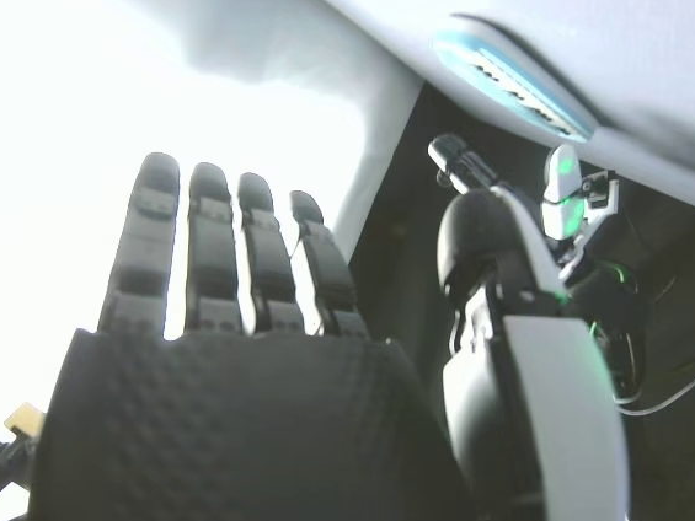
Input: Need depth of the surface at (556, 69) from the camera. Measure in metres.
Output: approx. 0.315 metres
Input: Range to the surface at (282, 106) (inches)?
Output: approx. 22.6 inches
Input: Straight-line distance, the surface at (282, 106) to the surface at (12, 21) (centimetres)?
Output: approx. 29.5 centimetres
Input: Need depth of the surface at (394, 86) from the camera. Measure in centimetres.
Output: approx. 65.2 centimetres
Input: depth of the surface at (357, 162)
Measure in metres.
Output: approx. 0.657 metres
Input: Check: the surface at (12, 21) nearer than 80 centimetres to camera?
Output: yes
